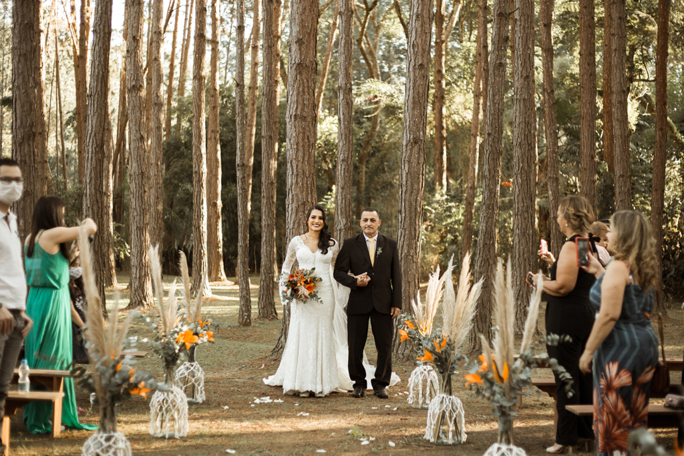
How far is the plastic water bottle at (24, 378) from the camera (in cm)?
507.0
